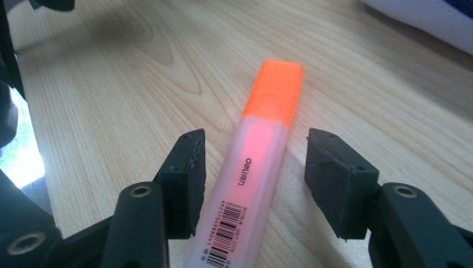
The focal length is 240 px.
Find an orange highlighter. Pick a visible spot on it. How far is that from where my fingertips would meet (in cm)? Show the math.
Where the fingertips would meet: pixel (255, 147), depth ~ 11.2 cm
Orange highlighter: pixel (262, 151), depth ~ 10.5 cm
Forward = object depth - fingertip depth = 10.5 - 11.2 = -0.7 cm
Right of the fingertips ~ 0.3 cm
Down from the fingertips ~ 0.1 cm
Distance = sqrt(forward**2 + right**2 + down**2) = sqrt((-0.7)**2 + 0.3**2 + 0.1**2) = 0.8 cm
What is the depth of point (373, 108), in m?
0.13
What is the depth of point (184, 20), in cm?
19.7
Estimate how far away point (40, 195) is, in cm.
12.8
